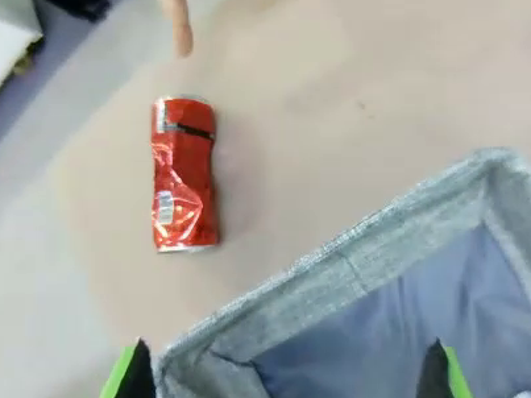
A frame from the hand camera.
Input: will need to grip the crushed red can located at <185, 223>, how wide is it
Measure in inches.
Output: 2
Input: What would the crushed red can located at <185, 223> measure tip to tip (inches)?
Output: 5
